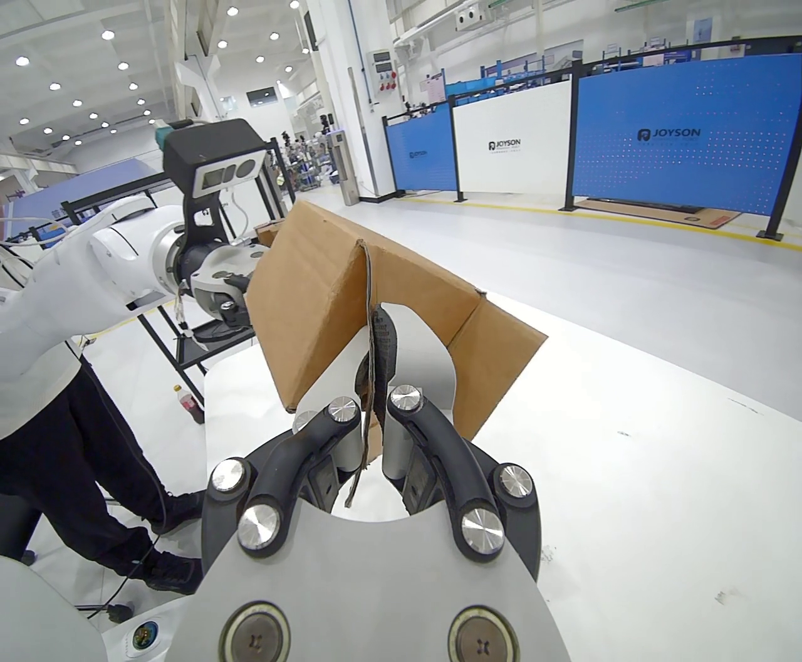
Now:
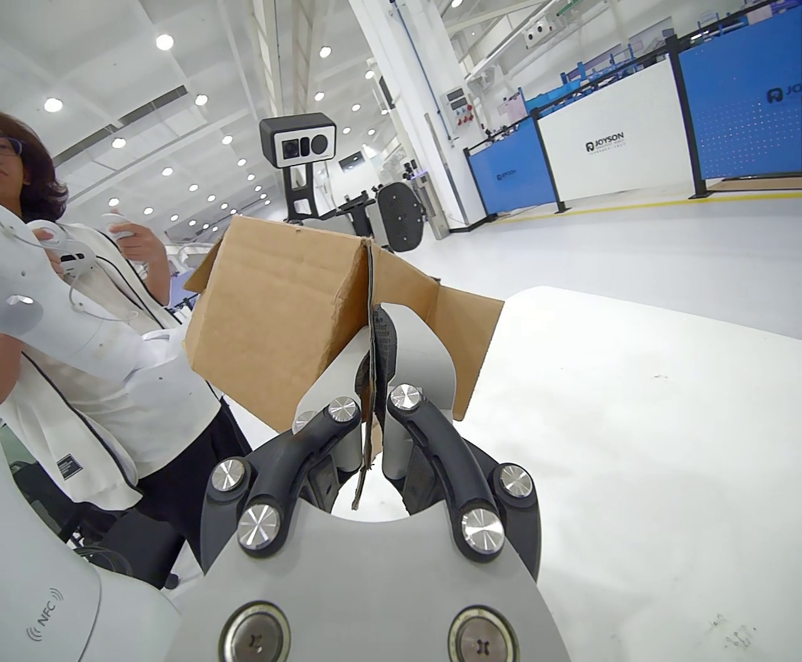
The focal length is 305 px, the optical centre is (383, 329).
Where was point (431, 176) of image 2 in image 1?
[347, 136]
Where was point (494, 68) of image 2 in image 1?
[422, 40]
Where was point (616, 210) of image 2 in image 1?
[505, 208]
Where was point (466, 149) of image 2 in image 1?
[385, 118]
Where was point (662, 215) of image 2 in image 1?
[538, 220]
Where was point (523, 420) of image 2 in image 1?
hidden
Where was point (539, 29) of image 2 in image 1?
[470, 14]
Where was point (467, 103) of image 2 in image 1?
[392, 70]
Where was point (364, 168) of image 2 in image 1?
[275, 108]
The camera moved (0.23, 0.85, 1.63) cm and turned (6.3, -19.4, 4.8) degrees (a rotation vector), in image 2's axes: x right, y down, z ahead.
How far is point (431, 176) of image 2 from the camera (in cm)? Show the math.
In image 1: (347, 136)
Lens distortion: small
With the camera's turn undone = (347, 136) rotated by (-6.3, 19.4, -4.8) degrees = (436, 178)
Parallax in x = 436 − 431 = 5 px, too small to triangulate
Estimated depth ≈ 413.6 cm
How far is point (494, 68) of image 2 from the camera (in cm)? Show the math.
In image 1: (422, 40)
Lens distortion: too large to triangulate
Estimated depth ≈ 428.8 cm
